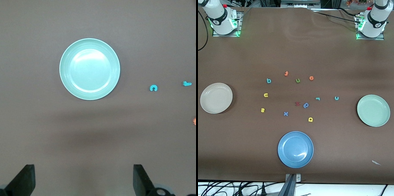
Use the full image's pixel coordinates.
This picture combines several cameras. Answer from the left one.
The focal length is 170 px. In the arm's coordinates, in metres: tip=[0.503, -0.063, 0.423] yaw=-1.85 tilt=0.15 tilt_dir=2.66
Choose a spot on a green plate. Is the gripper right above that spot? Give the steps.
Green plate: at (89, 69)
Where the gripper would land: (95, 95)
Offset right in the picture ~ -0.018 m
Offset up in the picture ~ 0.087 m
Picture right, in the arm's axes = (cos(yaw), sin(yaw)) = (cos(-1.85), sin(-1.85)) = (-0.276, -0.961)
Picture up, in the arm's axes = (-sin(yaw), cos(yaw)) = (0.961, -0.276)
Move = offset right * picture right + offset up * picture up = -0.018 * (-0.276, -0.961) + 0.087 * (0.961, -0.276) = (0.089, -0.007) m
Target = tip + move = (0.503, -0.063) + (0.089, -0.007) = (0.592, -0.070) m
Length of the move = sqrt(0.089**2 + (-0.007)**2) = 0.089 m
Lined up (within 0.02 m)? 0.089 >= 0.02, so no
